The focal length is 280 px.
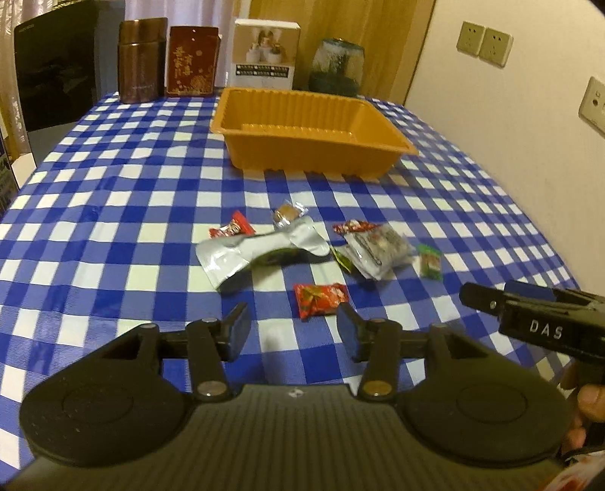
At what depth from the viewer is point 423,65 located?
2.175 ft

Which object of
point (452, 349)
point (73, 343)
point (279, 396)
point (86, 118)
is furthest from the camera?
point (86, 118)

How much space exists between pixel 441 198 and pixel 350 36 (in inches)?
20.49

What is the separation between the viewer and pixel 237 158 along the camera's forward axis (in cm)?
34.8

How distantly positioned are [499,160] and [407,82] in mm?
407

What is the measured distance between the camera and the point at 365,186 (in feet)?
1.243

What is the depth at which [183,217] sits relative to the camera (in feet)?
0.915

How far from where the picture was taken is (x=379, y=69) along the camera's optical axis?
686 millimetres

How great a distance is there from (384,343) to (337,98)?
19.37 inches

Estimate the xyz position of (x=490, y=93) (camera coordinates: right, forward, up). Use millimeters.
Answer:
(451, 468, 336)

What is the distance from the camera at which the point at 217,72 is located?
60.5cm

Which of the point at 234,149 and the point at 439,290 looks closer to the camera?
the point at 439,290

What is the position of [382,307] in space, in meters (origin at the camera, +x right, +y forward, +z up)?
(0.077, 0.237, -0.061)

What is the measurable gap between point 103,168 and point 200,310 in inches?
10.43

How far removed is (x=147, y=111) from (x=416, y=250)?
0.535 m

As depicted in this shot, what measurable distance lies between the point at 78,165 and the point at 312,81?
21.32 inches

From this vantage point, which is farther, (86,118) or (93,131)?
(86,118)

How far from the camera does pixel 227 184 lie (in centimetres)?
33.5

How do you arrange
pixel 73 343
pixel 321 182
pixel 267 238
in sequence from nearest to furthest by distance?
pixel 73 343 → pixel 267 238 → pixel 321 182

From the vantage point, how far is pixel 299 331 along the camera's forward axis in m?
0.210

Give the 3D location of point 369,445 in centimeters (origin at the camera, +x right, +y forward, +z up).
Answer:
(1.4, 4.3, -4.0)

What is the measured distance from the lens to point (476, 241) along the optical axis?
1.101 ft
